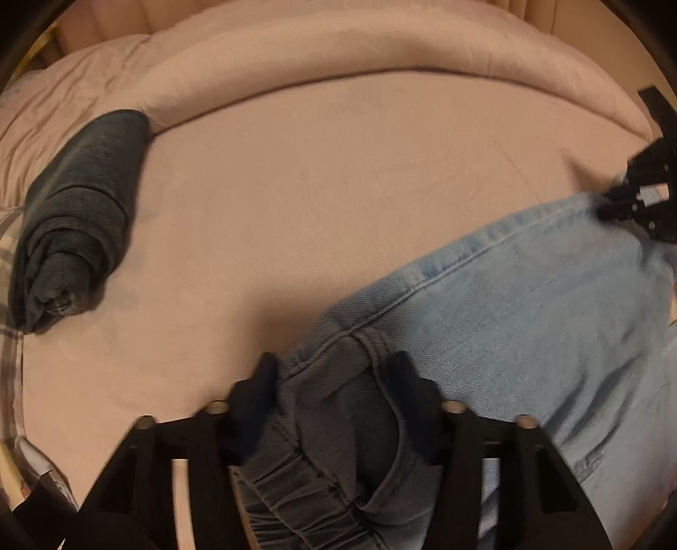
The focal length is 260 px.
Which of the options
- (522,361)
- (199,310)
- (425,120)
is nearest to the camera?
(522,361)

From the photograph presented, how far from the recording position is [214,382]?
129 millimetres

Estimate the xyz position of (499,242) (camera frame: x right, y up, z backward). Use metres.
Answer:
(0.093, 0.025, -0.127)

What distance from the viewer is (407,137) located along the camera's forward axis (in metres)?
0.183

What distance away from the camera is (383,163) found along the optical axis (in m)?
0.173

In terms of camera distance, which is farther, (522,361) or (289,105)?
(289,105)

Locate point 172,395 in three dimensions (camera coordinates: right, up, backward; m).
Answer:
(-0.102, -0.068, -0.127)

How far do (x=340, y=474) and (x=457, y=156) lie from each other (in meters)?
0.223

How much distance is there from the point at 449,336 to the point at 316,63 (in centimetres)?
30.9

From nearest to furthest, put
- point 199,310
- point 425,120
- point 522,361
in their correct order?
point 522,361, point 199,310, point 425,120

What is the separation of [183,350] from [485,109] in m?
0.348

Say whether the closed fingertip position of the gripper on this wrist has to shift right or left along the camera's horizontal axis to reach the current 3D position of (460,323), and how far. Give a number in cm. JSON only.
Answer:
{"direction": "right", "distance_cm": 6.0}

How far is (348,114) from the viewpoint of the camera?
7.85 inches

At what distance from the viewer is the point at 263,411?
0.260ft

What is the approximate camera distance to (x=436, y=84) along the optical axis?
217 millimetres

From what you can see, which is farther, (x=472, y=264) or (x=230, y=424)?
(x=472, y=264)

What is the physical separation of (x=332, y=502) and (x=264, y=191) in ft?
0.626

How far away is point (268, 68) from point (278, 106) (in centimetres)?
6.6

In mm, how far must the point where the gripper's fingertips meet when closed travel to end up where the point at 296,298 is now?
38

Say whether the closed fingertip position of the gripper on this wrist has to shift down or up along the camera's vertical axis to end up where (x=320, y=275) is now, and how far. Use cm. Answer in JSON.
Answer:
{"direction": "up", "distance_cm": 4.1}

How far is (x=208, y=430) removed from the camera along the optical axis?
5.8cm

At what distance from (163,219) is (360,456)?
21.5 centimetres

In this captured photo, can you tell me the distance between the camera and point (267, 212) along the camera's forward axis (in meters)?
0.165

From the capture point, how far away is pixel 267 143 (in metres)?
0.193

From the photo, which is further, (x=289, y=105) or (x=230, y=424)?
(x=289, y=105)

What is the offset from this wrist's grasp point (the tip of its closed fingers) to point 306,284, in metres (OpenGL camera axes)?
(-0.017, 0.036, -0.016)

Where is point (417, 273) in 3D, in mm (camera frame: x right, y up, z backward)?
(39, 6, -123)
